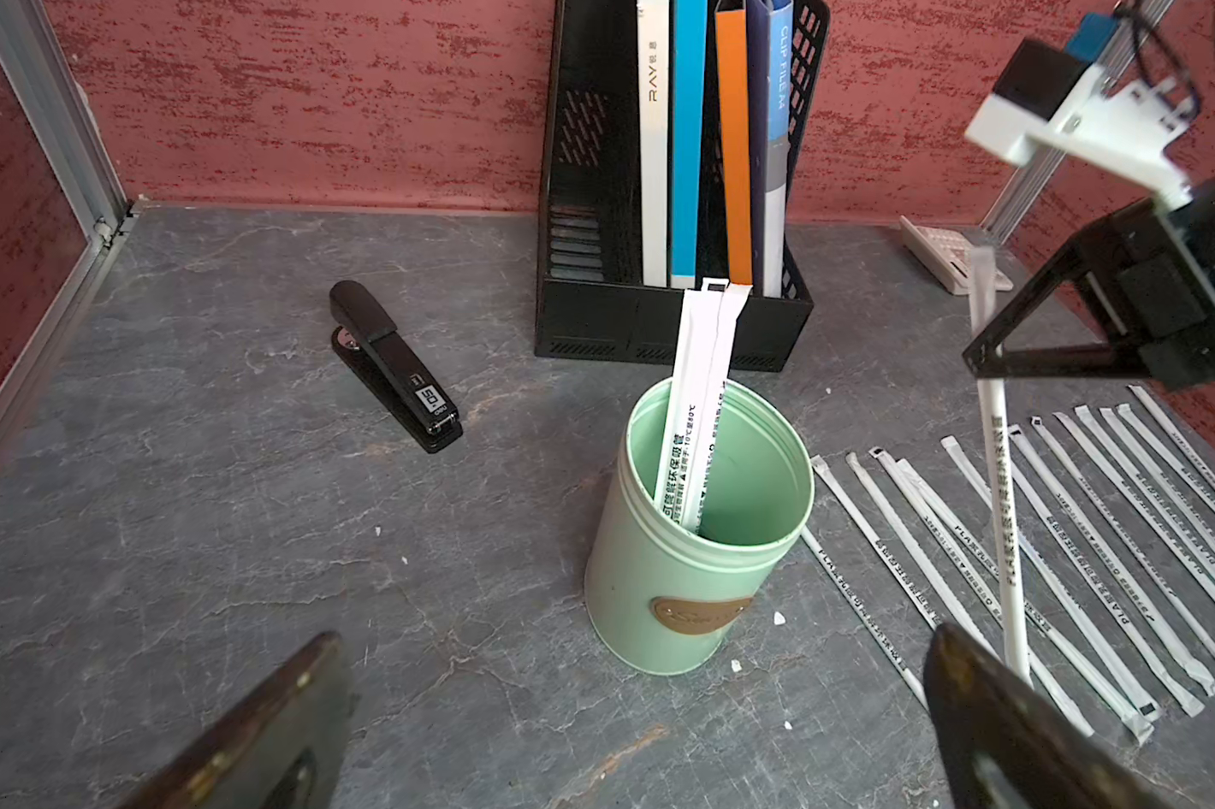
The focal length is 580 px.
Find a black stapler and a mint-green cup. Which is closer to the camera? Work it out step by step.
Black stapler: pixel (371, 349), depth ≈ 44.9 cm
Mint-green cup: pixel (668, 581), depth ≈ 30.4 cm
Depths: 30.4 < 44.9
Answer: mint-green cup
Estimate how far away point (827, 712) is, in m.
0.38
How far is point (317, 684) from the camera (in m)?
0.09
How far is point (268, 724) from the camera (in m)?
0.07
